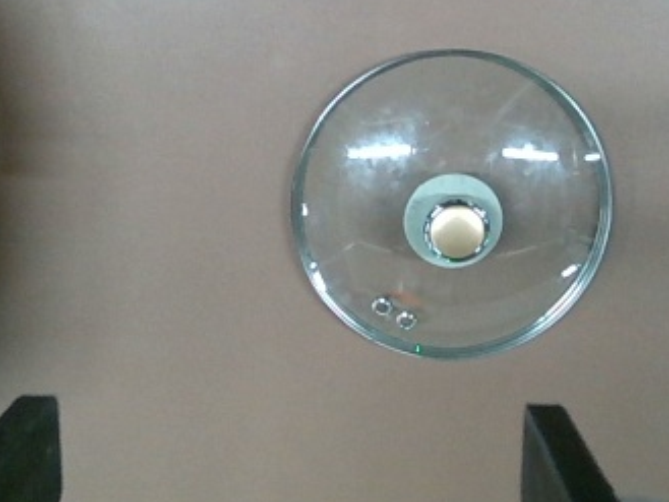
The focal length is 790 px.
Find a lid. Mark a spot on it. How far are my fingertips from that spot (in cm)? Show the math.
Where the fingertips would meet: pixel (292, 446), depth ≈ 16.4 cm
Lid: pixel (450, 196), depth ≈ 55.3 cm
Forward = object depth − fingertip depth = 55.3 − 16.4 = 38.9 cm
Right of the fingertips ≈ 8.6 cm
Down from the fingertips ≈ -2.9 cm
Distance = √(forward² + right² + down²) = √(38.9² + 8.6² + (-2.9)²) = 39.9 cm
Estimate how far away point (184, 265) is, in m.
0.616
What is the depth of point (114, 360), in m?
0.632
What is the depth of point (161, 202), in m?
0.608
